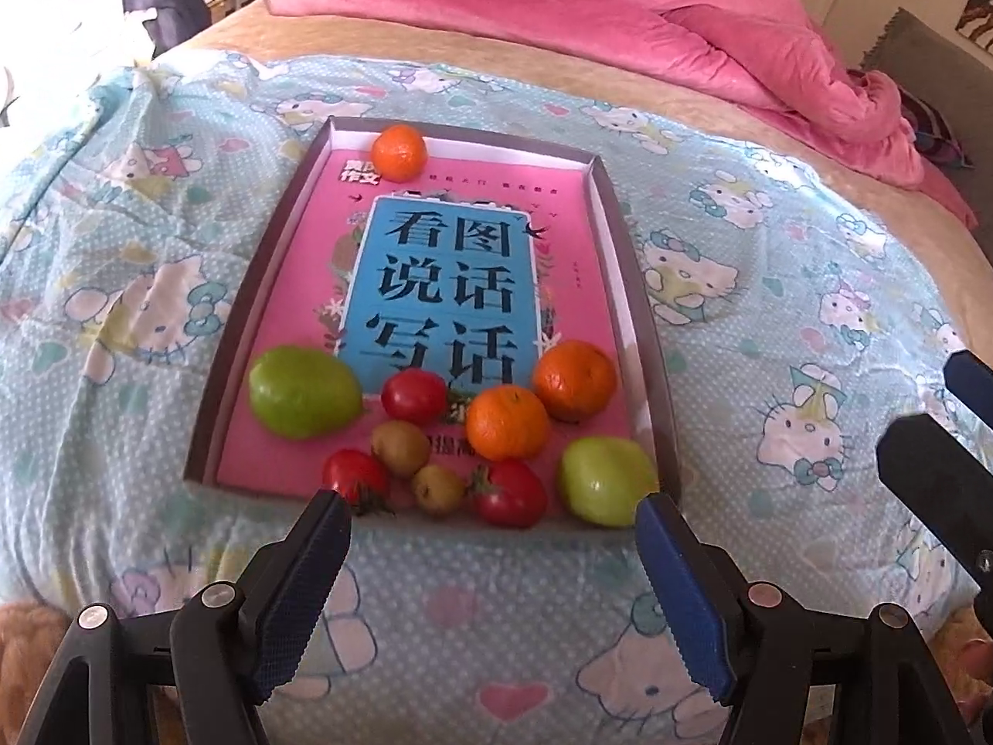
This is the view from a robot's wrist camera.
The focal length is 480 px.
- Tell me if the red tomato at (508, 494) would slide into a 1 centimeter opening without touching the sides. Answer yes or no.
- No.
- Of the red tomato at (508, 494) and the fruit-filled tray, which is a longer way from the camera?
- The fruit-filled tray.
- Any idea how far the red tomato at (508, 494) is from the fruit-filled tray at (457, 270) in centimeters?
- 15.4 centimeters.
